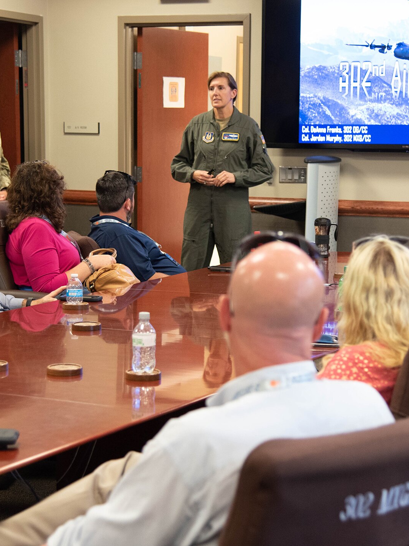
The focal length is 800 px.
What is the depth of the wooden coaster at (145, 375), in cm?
203.7
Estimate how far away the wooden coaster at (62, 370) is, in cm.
208.4
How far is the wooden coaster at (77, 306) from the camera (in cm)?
310.7
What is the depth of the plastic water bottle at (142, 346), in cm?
216.6
